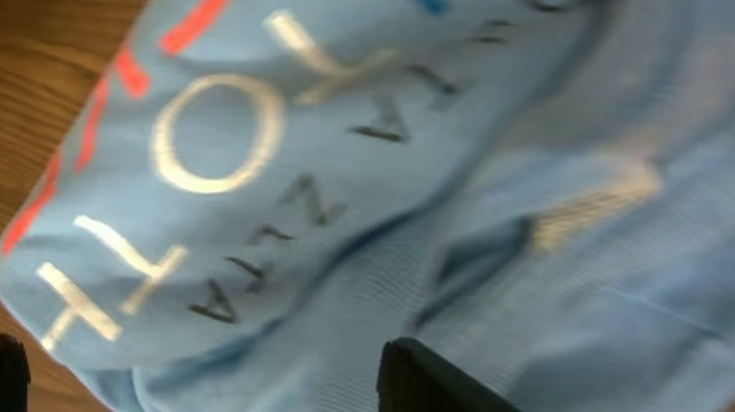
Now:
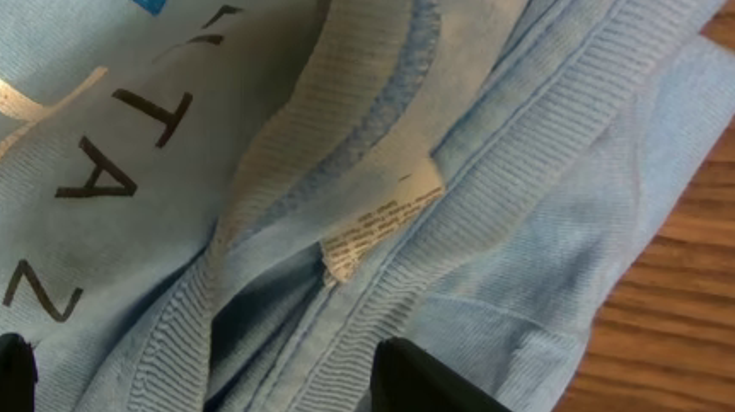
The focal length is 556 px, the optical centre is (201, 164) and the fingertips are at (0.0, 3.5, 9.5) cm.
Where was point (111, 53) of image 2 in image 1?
[397, 39]
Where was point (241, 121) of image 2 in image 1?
[505, 103]
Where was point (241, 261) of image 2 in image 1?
[464, 218]
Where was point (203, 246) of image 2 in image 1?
[441, 196]
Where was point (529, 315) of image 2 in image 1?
[711, 325]
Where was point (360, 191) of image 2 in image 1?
[583, 178]
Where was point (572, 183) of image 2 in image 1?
out of view
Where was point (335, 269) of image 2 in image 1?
[540, 241]
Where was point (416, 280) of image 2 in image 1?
[610, 266]
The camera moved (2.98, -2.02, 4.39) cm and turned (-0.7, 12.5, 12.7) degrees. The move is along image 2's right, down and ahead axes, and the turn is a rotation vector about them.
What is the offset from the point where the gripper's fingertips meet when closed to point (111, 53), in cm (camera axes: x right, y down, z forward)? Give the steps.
In image 1: (397, 39)
Lens distortion: small
With the camera's turn undone = (397, 39) rotated by (0.7, -12.5, -12.7) degrees = (239, 12)
Parallax in x = 239 - 111 = 128 px
Pixels from centre = 239 - 201 = 38 px
Depth = (focal length * move right - pixels from centre * move ahead) / parallax = (556 * 2.98 - 38 * 4.39) / 128 = (1656.88 - 166.82) / 128 = 1490.06 / 128 = 11.6 cm
Right of the camera = (x - centre x) * depth / focal length = (111 - 201) * 11.6 / 556 = -1.9 cm
Down from the camera = (y - centre y) * depth / focal length = (53 - 164) * 11.6 / 556 = -2.3 cm
From the fingertips = (right, down, depth) - fingertips = (-1.9, -2.3, 11.6) - (0.0, 3.5, 9.5) = (-1.9, -5.8, 2.1) cm
Would the fingertips close on that exact spot? no
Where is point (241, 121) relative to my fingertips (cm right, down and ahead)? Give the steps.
In image 1: (505, 103)
Lens distortion: small
With the camera's turn undone = (505, 103) rotated by (0.7, -12.5, -12.7) degrees = (344, 54)
Parallax in x = 344 - 241 = 103 px
Pixels from centre = 344 - 201 = 143 px
Depth = (focal length * move right - pixels from centre * move ahead) / parallax = (556 * 2.98 - 143 * 4.39) / 103 = (1656.88 - 627.77) / 103 = 1029.11 / 103 = 10.0 cm
Right of the camera = (x - centre x) * depth / focal length = (241 - 201) * 10.0 / 556 = 0.7 cm
Down from the camera = (y - centre y) * depth / focal length = (121 - 164) * 10.0 / 556 = -0.8 cm
From the fingertips = (right, down, depth) - fingertips = (0.7, -0.8, 10.0) - (0.0, 3.5, 9.5) = (0.7, -4.3, 0.5) cm
Would the fingertips close on that exact spot? no
